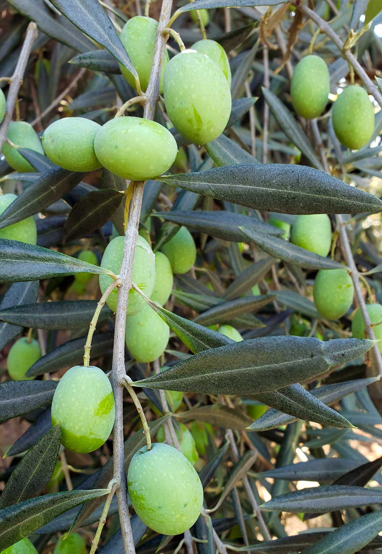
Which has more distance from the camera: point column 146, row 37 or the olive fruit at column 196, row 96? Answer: point column 146, row 37
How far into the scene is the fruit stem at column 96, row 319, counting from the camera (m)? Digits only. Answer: 0.168
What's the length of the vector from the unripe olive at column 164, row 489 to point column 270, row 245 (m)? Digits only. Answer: 0.100
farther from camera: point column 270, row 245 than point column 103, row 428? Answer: yes
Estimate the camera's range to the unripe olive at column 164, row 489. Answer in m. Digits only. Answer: 0.162
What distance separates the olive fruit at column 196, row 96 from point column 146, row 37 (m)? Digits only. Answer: 0.047
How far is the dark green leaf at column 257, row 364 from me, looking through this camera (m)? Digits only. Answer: 0.162
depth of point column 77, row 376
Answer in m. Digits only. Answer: 0.165
